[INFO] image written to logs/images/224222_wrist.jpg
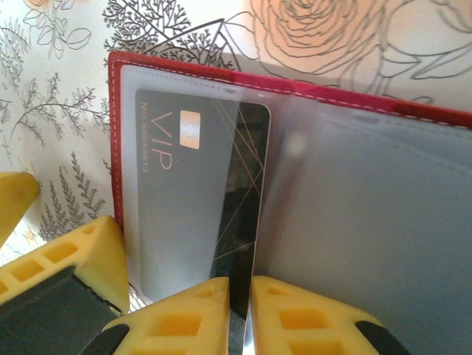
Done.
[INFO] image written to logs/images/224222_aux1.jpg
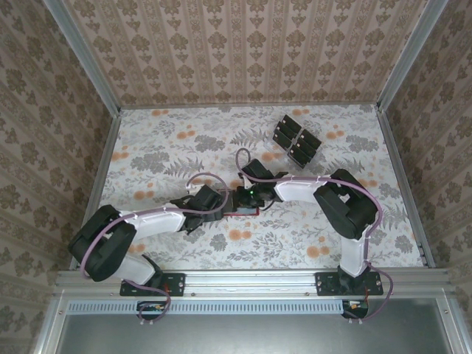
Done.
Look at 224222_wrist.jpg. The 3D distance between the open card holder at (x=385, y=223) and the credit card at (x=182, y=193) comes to 7 cm.
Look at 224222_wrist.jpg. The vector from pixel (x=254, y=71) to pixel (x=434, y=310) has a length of 8 cm.
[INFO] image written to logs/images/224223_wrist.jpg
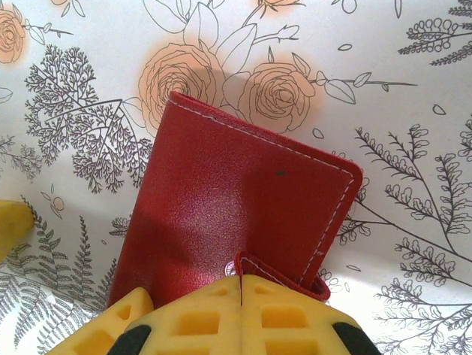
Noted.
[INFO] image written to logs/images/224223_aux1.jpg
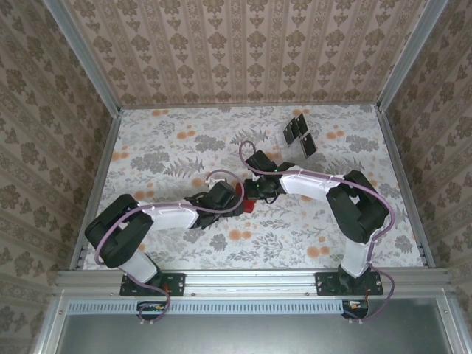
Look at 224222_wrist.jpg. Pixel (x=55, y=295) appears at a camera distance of 9 cm.
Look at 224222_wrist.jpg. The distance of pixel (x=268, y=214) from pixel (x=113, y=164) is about 8 cm.
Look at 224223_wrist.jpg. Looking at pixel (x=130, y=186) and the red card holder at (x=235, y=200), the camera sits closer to the red card holder at (x=235, y=200).
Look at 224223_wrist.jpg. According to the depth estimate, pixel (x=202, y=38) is 11 cm from the camera.
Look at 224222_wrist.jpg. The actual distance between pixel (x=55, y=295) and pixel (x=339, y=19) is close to 11 cm.
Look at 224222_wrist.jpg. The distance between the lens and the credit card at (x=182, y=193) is 10 cm.
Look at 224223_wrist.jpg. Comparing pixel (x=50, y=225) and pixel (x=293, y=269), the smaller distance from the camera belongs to pixel (x=293, y=269).
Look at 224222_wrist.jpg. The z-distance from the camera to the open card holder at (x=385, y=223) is 7 cm.
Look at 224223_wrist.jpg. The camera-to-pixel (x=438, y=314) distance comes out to 10 cm.
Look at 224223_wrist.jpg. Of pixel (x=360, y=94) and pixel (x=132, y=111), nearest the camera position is pixel (x=360, y=94).
